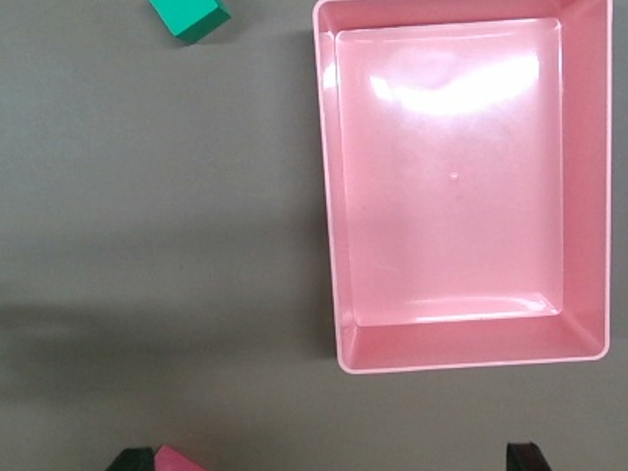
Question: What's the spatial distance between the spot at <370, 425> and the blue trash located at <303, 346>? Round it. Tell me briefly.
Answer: I can't see the blue trash here.

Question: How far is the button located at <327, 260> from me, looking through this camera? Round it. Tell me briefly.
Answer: I'd need a view that shows the button, and this one doesn't.

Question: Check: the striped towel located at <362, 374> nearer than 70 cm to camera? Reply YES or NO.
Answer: I can't see the striped towel here.

